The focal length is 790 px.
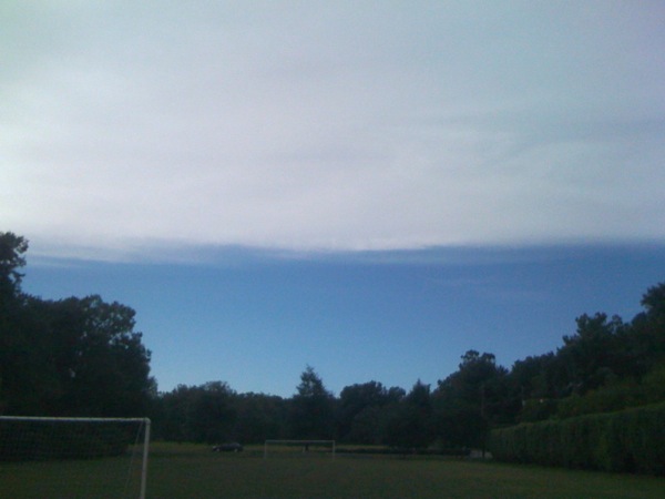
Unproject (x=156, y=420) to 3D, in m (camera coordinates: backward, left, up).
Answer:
(-72.50, 16.11, -15.70)

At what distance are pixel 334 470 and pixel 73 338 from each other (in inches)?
1277

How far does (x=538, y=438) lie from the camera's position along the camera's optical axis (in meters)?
55.0

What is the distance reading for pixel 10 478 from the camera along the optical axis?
21.6 metres

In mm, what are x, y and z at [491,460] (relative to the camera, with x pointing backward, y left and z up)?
(-72562, -14597, -19378)

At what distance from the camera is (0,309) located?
48.9m

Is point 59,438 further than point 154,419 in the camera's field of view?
No

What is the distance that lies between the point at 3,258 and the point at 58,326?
1745 centimetres

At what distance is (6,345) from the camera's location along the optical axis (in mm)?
48938

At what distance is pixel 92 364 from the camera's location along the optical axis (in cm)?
6656

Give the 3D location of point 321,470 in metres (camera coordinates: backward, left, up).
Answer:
(-43.44, 0.58, -12.15)

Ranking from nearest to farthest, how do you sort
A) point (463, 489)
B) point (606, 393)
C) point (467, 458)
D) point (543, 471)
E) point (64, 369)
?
1. point (463, 489)
2. point (543, 471)
3. point (606, 393)
4. point (64, 369)
5. point (467, 458)

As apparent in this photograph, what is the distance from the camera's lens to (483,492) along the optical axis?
25.8 m

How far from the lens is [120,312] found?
235 ft

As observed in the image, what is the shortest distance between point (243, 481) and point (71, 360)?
41448mm

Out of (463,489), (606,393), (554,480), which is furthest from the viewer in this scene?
(606,393)

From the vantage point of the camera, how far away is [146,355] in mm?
74062

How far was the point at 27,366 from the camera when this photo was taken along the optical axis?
51969 mm

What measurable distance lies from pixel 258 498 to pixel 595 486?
46.8 ft

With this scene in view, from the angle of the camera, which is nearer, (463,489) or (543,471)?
(463,489)

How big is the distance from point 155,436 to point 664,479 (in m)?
50.3

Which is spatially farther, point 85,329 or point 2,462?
point 85,329

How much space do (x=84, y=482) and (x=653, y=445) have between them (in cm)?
2451
